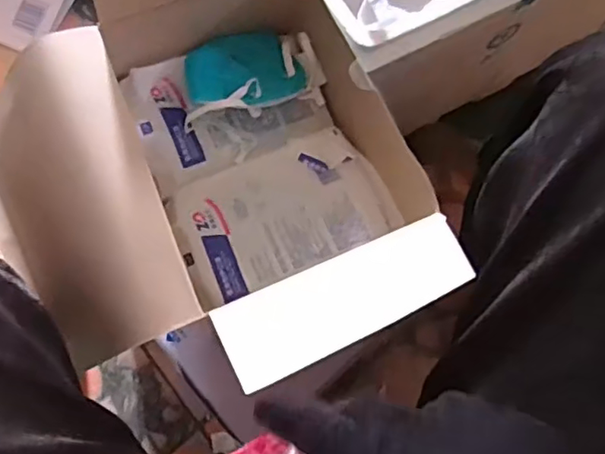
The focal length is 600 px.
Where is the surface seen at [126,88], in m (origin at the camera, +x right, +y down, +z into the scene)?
(-0.167, -0.131, 0.540)

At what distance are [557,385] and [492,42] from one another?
0.42 metres

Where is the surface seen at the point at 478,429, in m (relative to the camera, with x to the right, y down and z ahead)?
(0.069, 0.080, 0.256)

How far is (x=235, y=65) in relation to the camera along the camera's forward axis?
21.04 inches

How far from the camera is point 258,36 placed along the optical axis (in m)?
0.57

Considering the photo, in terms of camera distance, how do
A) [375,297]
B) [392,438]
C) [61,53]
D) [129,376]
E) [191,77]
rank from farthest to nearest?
1. [129,376]
2. [191,77]
3. [61,53]
4. [375,297]
5. [392,438]

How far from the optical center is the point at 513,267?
369 millimetres

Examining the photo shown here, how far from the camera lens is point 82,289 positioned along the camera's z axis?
0.46 metres

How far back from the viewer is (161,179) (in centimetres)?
53.0

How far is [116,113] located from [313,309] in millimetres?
213

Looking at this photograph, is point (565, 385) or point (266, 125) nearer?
point (565, 385)

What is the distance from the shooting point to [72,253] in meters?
0.46

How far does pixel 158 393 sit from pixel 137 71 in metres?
0.40

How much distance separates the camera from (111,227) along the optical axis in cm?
44.3

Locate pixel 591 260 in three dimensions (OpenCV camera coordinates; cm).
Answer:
(14.9, 1.6, 33.3)

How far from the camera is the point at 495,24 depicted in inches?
23.60

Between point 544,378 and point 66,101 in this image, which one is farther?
point 66,101

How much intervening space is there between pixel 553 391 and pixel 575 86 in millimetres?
166

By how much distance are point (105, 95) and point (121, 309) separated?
168mm

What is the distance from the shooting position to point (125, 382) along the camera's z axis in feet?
2.42

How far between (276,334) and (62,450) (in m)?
0.15

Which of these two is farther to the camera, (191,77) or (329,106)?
(329,106)

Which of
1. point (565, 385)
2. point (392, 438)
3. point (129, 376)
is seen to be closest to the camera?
point (392, 438)
